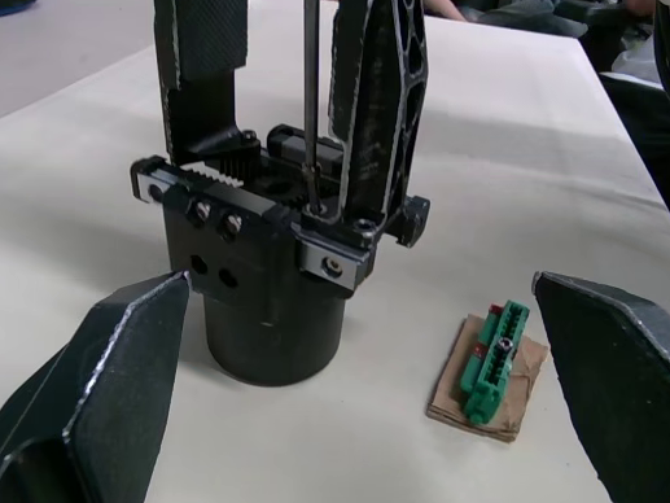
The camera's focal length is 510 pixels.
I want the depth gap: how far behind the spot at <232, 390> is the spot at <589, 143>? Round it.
0.18 meters
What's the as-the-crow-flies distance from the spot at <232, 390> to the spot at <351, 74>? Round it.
0.11 meters
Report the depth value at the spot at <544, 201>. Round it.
0.28 meters
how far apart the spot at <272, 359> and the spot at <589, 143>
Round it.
0.29 meters
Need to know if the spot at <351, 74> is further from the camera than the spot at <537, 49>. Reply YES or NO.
NO
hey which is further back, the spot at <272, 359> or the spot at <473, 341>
the spot at <473, 341>
